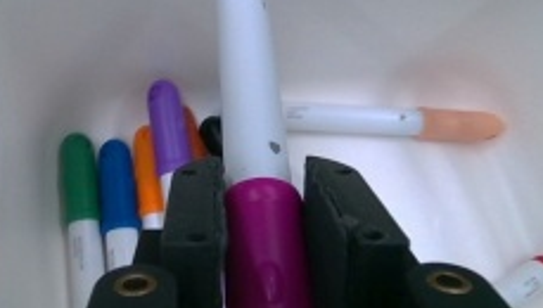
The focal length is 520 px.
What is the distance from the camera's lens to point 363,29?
24.8 cm

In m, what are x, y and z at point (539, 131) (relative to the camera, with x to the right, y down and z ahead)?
(0.131, -0.011, 0.269)

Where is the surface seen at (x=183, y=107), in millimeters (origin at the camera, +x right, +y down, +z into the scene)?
(-45, -23, 258)

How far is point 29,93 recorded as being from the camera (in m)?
0.200

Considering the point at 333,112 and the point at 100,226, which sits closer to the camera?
the point at 100,226

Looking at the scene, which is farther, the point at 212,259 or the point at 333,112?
the point at 333,112

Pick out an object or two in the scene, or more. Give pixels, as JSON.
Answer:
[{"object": "marker", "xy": [250, 69]}]

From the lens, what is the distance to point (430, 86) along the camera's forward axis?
0.956ft

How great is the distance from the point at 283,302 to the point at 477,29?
0.715 ft

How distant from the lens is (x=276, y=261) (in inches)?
3.42

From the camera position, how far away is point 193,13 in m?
0.211

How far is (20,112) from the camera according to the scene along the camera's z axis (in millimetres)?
192

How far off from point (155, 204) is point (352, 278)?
0.543 feet

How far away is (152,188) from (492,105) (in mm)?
186

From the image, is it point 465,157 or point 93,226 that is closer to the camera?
point 93,226

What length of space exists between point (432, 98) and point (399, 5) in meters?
0.073

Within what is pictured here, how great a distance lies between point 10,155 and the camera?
17.9cm

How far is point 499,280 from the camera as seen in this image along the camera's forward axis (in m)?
0.263
